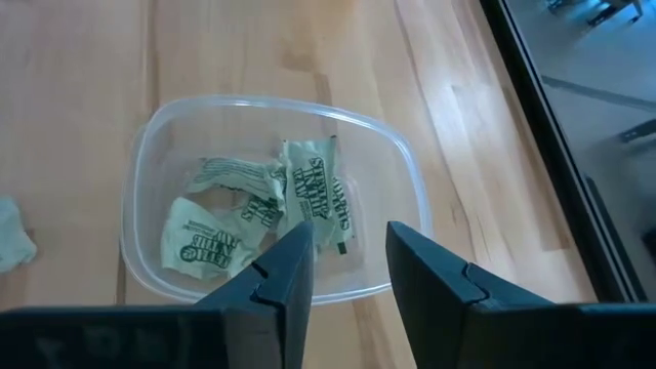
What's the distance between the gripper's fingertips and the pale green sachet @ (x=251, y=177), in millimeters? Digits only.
86
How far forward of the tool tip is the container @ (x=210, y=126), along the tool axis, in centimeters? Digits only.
10.3
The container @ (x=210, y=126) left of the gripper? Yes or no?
Yes.
